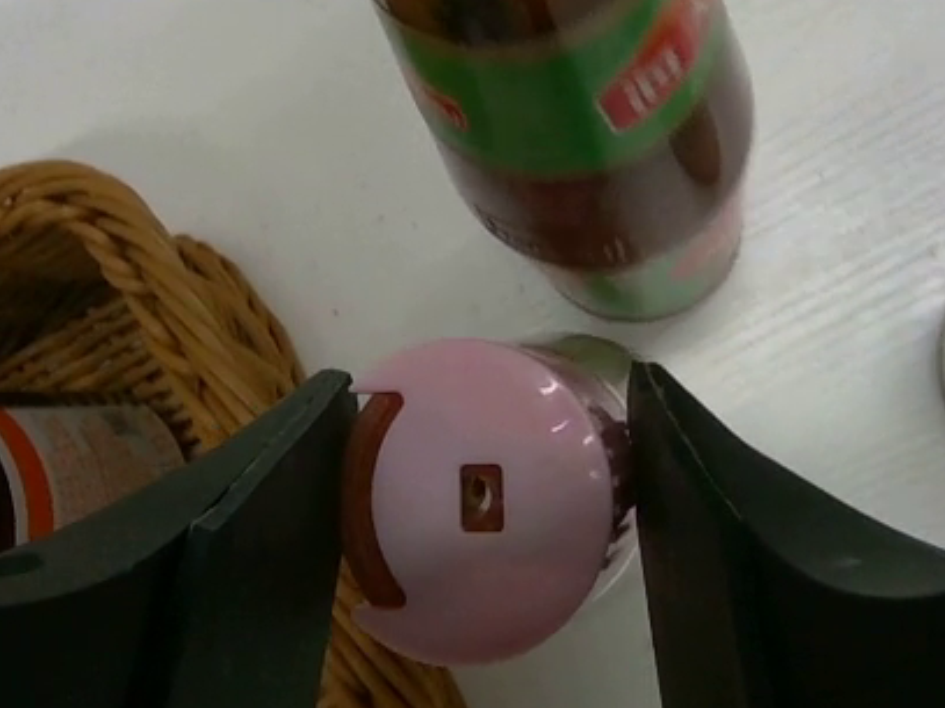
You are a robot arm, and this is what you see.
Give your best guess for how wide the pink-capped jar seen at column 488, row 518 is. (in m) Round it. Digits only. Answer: 0.04
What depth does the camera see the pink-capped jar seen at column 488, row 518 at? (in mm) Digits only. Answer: 124
